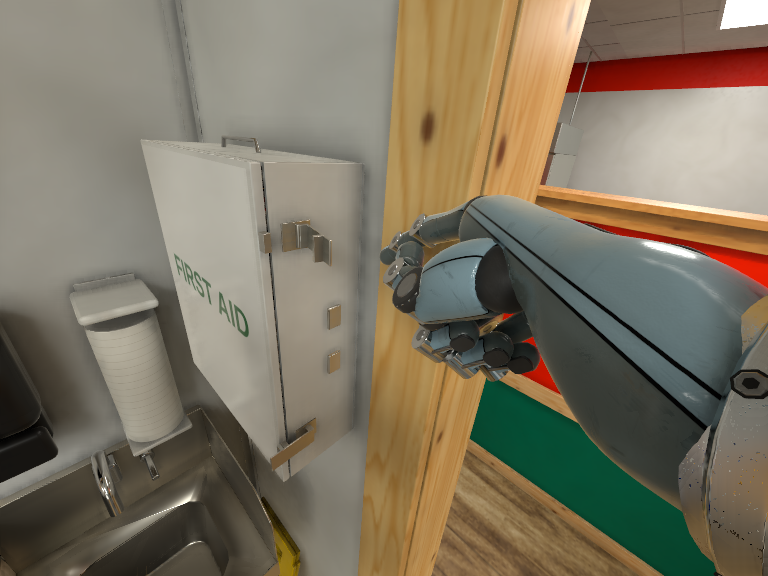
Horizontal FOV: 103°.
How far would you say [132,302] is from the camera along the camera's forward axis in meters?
0.543

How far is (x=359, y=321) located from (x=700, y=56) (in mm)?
4303

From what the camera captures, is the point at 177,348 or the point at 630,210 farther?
the point at 630,210

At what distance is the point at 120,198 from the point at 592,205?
145.3 cm

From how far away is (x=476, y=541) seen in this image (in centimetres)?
154.1

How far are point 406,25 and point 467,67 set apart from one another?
0.068m

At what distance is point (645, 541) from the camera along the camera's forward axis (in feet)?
4.642

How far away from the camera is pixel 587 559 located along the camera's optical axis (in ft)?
4.941

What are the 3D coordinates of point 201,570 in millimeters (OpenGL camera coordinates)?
(-458, -710, -769)

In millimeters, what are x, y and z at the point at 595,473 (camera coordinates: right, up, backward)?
(1028, -901, -1488)

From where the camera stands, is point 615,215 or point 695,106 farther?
point 695,106

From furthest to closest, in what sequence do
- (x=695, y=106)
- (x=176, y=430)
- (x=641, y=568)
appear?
(x=695, y=106), (x=641, y=568), (x=176, y=430)

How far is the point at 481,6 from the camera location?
7.98 inches

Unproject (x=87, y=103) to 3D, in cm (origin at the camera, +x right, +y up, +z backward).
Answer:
(-48.4, 30.1, -50.0)

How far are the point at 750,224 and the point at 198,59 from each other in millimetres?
1490

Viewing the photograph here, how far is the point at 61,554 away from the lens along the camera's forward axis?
2.195ft

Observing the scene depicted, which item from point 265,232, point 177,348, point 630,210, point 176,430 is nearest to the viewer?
point 265,232

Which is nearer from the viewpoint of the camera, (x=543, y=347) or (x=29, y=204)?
(x=543, y=347)

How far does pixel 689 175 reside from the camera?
3.017 metres

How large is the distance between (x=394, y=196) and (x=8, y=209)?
24.56 inches

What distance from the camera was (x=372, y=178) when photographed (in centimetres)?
33.5

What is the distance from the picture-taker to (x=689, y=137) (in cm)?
295.0

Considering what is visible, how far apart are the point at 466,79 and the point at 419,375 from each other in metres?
0.275
